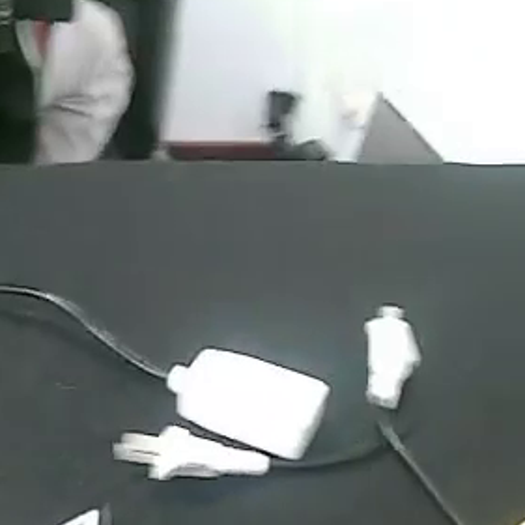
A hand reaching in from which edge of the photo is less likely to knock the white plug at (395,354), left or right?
left
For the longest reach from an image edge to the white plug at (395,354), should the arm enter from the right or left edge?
left
